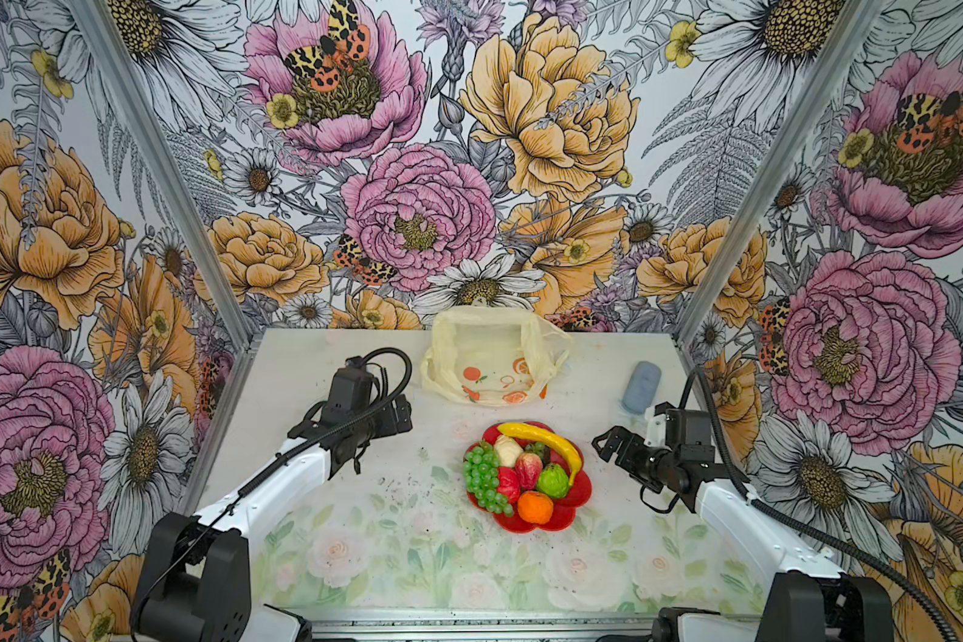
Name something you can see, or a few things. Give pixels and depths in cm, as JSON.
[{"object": "red fake cabbage", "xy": [509, 484], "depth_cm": 89.4}, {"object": "orange fake tangerine", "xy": [534, 506], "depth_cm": 87.5}, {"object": "green fake grapes", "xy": [481, 463], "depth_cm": 88.8}, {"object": "grey fabric glasses case", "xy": [643, 379], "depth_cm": 111.1}]
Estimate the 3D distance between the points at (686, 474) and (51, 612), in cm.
92.6
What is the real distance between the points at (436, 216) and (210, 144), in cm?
46.2
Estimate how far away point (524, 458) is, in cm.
89.9
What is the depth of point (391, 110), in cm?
85.9
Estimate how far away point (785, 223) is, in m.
0.92
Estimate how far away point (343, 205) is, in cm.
99.1
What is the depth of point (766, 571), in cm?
48.7
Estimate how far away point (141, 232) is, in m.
0.87
